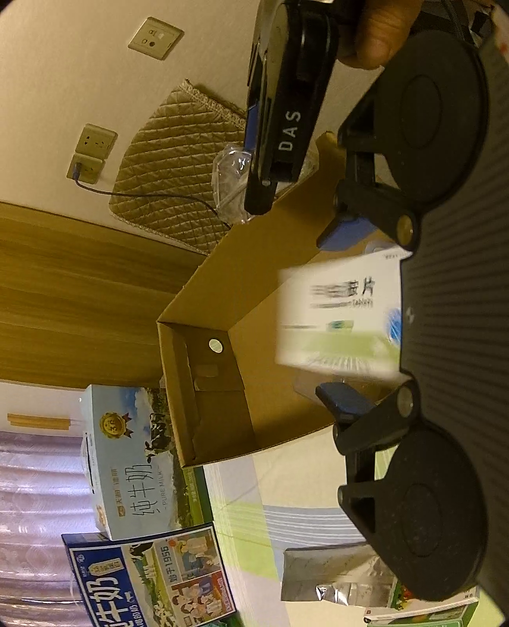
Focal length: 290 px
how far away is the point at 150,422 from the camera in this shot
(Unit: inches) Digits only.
18.6
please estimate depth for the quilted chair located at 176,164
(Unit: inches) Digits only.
24.5
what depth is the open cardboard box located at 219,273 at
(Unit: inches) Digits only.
14.0
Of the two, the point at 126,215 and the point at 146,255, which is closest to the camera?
point at 126,215
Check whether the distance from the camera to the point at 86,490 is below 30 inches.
No
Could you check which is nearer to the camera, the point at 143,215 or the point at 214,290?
point at 214,290
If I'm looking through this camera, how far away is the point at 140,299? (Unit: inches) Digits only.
30.0
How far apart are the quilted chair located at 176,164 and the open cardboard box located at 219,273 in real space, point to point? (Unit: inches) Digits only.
17.0
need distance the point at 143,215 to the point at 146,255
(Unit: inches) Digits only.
6.2
